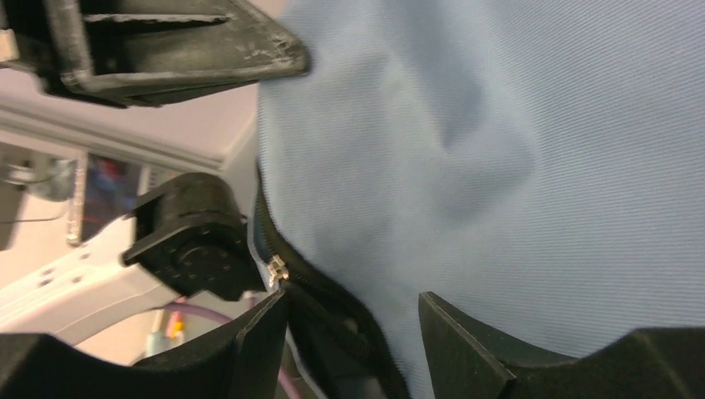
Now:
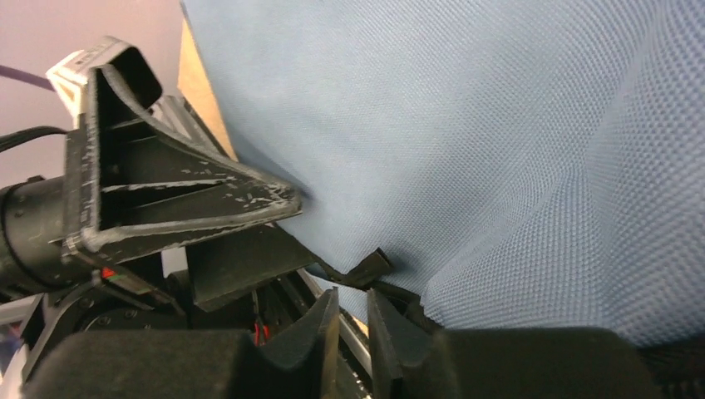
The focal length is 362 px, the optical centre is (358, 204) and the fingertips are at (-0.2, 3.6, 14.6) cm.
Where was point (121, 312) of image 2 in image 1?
[217, 250]
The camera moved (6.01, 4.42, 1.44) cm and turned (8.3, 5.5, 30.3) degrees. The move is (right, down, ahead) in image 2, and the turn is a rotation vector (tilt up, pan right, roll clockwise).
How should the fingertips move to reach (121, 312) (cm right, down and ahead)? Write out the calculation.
In image 1: (217, 250)
Lens distortion: small
With the camera's turn undone = (217, 250) rotated by (-8.3, -5.5, -30.3) degrees = (231, 386)
Disparity in x = 231 - 121 = 110 px
Pixels from centre = 231 - 358 = -127 px
Depth = (focal length × move right - pixels from centre × move ahead) / disparity = (362 × 6.01 - (-127) × 1.44) / 110 = (2175.62 - (-182.88)) / 110 = 2358.5 / 110 = 21.4 cm
Right of the camera ≈ -14.2 cm
Down from the camera ≈ 6.5 cm
From the fingertips = (right, down, depth) - fingertips = (-14.2, 6.5, 21.4) - (-0.2, 3.6, 14.6) = (-14.0, 2.9, 6.8) cm
Between the fingers? no
